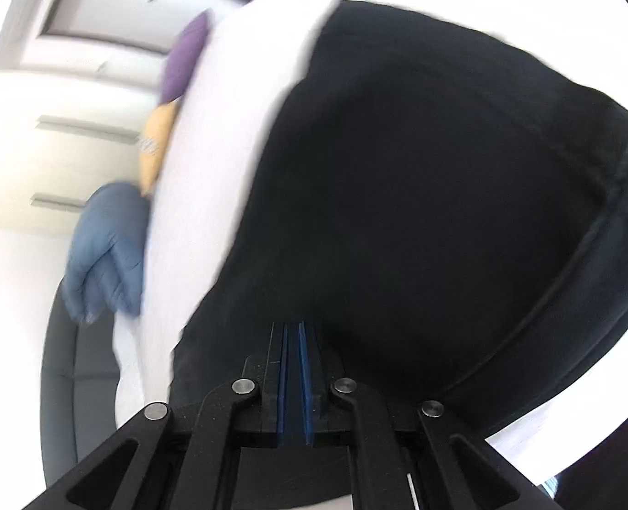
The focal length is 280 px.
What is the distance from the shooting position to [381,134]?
11.9cm

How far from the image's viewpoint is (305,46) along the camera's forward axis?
19.8 cm

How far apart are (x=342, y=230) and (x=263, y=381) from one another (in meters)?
0.077

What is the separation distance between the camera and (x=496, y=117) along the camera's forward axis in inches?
3.21

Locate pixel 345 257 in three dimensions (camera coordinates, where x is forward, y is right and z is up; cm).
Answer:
(13.2, 1.5, -0.1)

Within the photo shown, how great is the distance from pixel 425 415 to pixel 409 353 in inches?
1.42

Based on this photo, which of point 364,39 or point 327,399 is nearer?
point 327,399

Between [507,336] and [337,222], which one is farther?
[337,222]

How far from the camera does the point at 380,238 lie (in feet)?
0.391

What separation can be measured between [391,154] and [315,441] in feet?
0.366

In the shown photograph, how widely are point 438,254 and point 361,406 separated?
0.061 meters

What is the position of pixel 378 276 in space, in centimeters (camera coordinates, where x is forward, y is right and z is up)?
(11.8, 2.7, -0.9)

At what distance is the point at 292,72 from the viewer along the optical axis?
0.696 ft

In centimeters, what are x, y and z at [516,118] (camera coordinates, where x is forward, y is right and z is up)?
(7.5, 7.4, 5.0)

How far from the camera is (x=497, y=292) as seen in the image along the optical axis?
82mm

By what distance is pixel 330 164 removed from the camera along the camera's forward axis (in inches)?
5.53

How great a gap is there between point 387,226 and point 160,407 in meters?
0.107

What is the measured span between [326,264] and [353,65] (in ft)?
0.361

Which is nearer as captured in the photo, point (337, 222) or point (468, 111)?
point (468, 111)

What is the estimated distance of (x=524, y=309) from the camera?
74 mm

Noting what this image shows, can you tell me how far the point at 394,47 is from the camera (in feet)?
0.368
